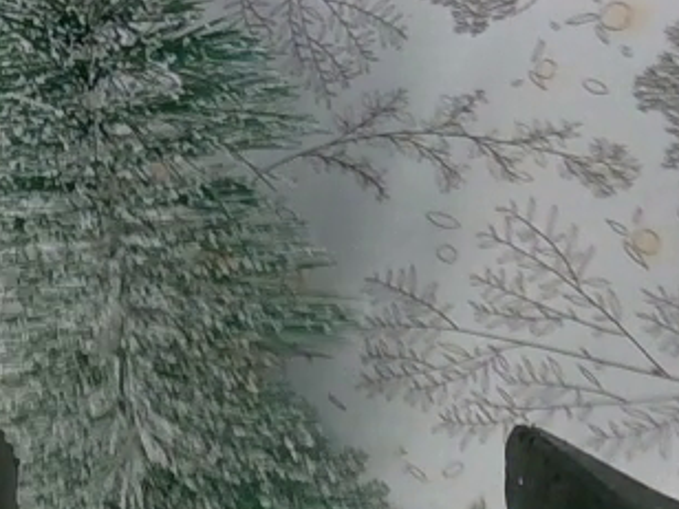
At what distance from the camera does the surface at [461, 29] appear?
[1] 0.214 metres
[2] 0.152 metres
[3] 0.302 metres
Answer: 3
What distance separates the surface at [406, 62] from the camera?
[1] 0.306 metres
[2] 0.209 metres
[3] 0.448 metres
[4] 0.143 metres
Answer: 1
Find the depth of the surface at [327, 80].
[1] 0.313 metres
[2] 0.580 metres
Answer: 1
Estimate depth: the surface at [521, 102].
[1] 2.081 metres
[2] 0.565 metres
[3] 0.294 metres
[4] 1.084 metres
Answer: 3
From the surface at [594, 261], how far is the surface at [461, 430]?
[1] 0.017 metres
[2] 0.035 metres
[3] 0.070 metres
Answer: 3
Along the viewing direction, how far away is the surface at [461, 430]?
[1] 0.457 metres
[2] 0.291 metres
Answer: 2
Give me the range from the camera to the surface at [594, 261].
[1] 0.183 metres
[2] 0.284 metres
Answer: 2
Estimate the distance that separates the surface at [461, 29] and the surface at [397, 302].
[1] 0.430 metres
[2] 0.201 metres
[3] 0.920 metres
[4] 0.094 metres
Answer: 4
